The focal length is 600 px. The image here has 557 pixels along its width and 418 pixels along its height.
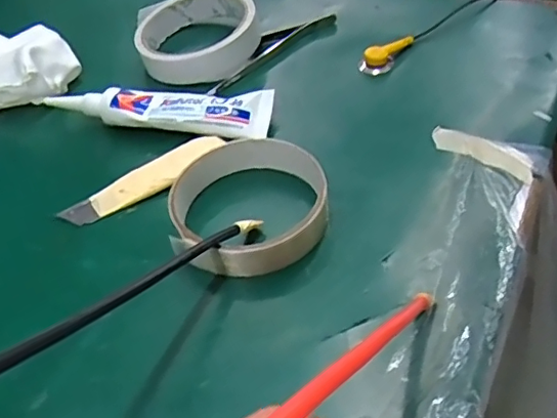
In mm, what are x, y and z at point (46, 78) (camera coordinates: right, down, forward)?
(-157, -88, 409)

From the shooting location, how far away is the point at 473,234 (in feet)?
0.94

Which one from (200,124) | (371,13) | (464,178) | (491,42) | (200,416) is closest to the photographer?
(200,416)

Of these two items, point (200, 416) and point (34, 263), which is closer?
point (200, 416)

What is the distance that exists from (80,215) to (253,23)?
0.18 metres

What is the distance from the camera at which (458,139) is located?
34.5 cm

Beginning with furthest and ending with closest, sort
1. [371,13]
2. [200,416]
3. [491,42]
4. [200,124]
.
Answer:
[371,13] > [491,42] > [200,124] > [200,416]

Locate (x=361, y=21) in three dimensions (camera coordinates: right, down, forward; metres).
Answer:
(0.063, -0.141, 0.445)

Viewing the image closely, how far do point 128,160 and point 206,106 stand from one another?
0.193 ft

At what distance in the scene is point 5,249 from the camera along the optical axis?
332 millimetres

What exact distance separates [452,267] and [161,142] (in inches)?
7.85

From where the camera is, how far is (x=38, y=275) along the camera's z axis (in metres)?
0.31

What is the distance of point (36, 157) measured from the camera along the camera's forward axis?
39.3 cm

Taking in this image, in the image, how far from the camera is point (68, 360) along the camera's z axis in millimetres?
278

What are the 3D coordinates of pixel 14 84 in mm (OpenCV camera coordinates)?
(-172, -81, 395)

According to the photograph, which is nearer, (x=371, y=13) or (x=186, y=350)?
(x=186, y=350)

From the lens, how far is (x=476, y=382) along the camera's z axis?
9.54 inches

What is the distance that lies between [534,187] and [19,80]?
324mm

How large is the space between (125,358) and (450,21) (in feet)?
1.03

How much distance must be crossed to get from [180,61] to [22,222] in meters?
0.15

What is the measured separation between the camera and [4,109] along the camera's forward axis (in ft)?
1.37

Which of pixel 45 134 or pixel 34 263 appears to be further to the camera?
pixel 45 134

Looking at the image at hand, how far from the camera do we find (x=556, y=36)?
0.39 metres
